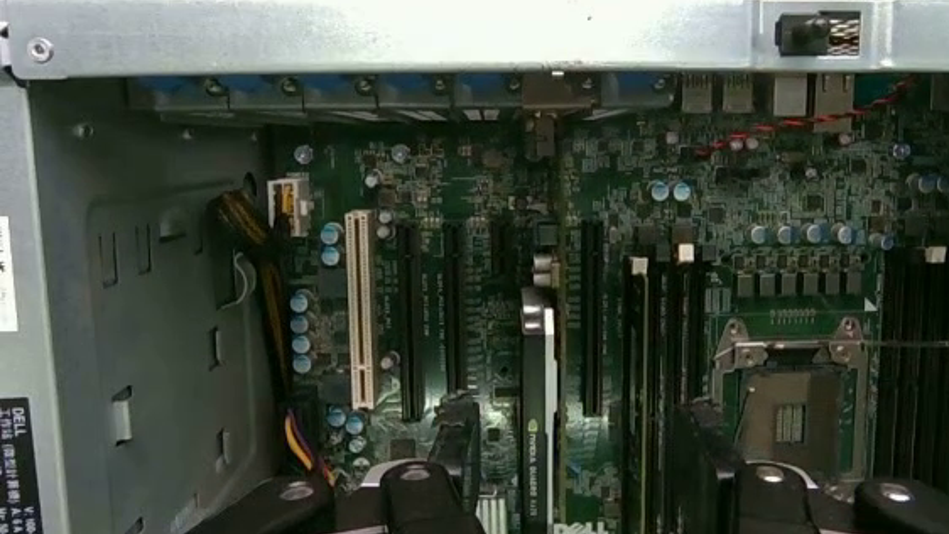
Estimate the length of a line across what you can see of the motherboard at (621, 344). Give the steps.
True size: about 27.3 cm
Opposite edges: (294, 381), (881, 316)
Size in the image = sqrt((881 - 294)^2 + (381 - 316)^2) = 591 px
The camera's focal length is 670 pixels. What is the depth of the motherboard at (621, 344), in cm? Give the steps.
Distance = focal length * true size / size in the image = 670 * 27.3 / 591 = 30.9 cm
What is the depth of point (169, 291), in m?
0.203
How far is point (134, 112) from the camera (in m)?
0.183
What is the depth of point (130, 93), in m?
0.176
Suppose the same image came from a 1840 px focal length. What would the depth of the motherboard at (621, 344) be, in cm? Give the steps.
Distance = focal length * true size / size in the image = 1840 * 27.3 / 591 = 85.0 cm
